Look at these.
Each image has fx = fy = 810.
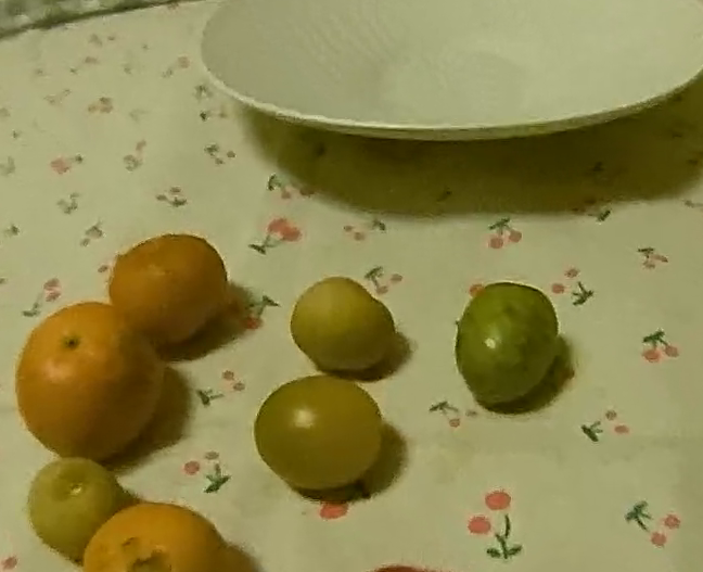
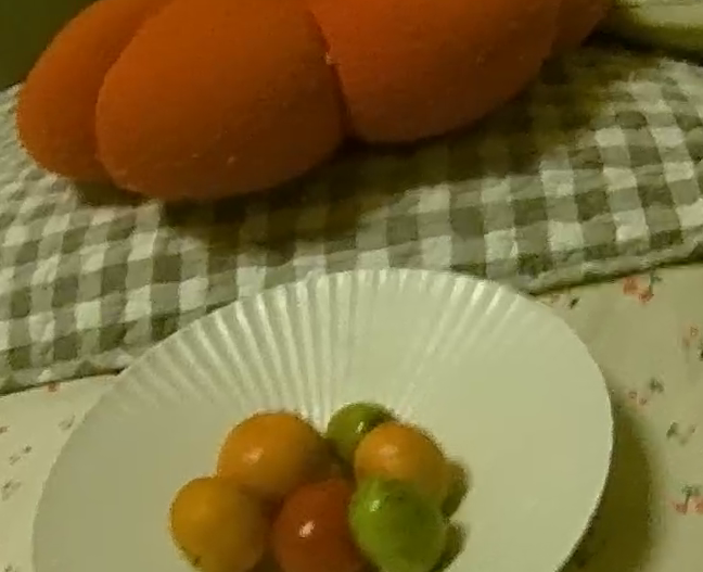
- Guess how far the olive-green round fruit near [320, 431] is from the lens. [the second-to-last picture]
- About 7.6 in.
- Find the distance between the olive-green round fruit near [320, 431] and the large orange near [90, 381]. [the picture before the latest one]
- About 2.4 in.
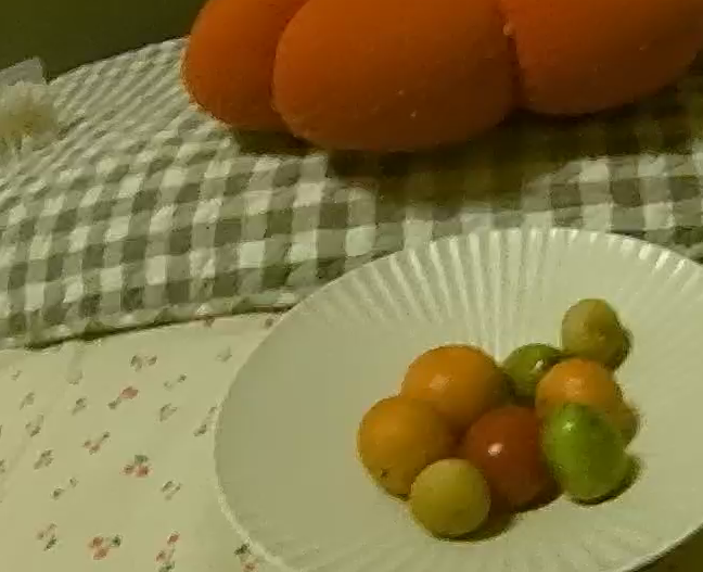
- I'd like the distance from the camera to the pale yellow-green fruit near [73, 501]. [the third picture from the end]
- About 7.2 in.
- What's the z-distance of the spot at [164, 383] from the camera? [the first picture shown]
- About 9.2 in.
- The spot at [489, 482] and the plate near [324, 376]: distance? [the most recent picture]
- About 3.9 in.
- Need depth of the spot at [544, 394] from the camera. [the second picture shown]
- About 11.0 in.
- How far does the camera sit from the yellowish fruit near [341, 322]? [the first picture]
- About 8.8 in.
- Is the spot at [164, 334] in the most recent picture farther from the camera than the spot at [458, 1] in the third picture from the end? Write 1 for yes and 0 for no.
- 1
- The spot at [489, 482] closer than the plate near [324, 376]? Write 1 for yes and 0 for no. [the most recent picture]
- 1
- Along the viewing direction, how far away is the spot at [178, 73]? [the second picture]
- About 14.8 in.
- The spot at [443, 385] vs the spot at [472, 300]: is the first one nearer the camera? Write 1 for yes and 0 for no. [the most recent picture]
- 1
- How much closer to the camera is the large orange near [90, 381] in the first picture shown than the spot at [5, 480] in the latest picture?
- 7.4 in.
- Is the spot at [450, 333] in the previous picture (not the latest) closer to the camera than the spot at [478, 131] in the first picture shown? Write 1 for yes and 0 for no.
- 0
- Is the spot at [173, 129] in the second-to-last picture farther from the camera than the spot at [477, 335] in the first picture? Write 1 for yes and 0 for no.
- 1
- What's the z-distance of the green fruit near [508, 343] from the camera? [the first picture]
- About 8.1 in.
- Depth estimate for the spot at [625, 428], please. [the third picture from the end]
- About 8.0 in.
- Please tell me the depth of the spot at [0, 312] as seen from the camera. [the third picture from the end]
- About 10.8 in.
